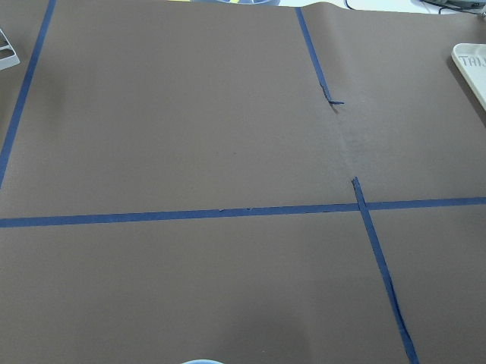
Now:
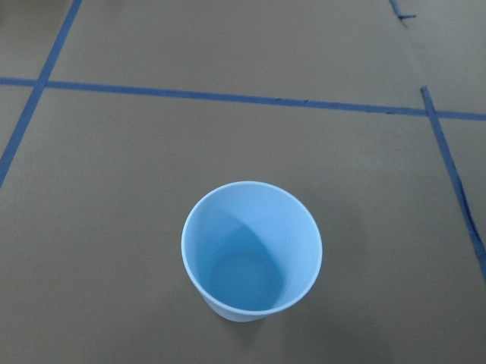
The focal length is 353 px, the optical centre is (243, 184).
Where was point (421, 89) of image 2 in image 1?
[353, 181]
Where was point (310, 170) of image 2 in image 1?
[258, 286]
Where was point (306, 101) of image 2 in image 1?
[249, 208]
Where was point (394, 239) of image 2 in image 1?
[336, 349]
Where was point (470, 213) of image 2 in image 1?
[400, 310]
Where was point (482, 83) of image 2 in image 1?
[406, 166]
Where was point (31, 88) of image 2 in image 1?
out of view
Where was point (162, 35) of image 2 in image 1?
[103, 148]
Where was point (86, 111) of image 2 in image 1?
[33, 250]
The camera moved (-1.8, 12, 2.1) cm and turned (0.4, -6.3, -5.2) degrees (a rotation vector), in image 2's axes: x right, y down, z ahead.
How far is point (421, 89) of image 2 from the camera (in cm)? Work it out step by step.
Match in image 1: (353, 181)
Lens distortion: small
Corrected for the turn = (353, 181) rotated by (-0.4, 6.3, 5.2) degrees = (397, 196)
Parallax in y = 196 − 89 = 107 px
Pixels from centre = 196 − 184 = 12 px
Depth = (focal length × move down − pixels from centre × move ahead) ÷ parallax = (353 × 12 − 12 × 2.1) ÷ 107 = (4236 − 25.2) ÷ 107 = 4210.8 ÷ 107 = 39.4 cm
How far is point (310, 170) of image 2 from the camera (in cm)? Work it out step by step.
Match in image 1: (258, 286)
Lens distortion: small
Corrected for the turn = (258, 286) rotated by (-0.4, 6.3, 5.2) degrees = (288, 292)
Parallax in y = 292 − 170 = 122 px
Pixels from centre = 292 − 184 = 108 px
Depth = (focal length × move down − pixels from centre × move ahead) ÷ parallax = (353 × 12 − 108 × 2.1) ÷ 122 = (4236 − 226.8) ÷ 122 = 4009.2 ÷ 122 = 32.9 cm
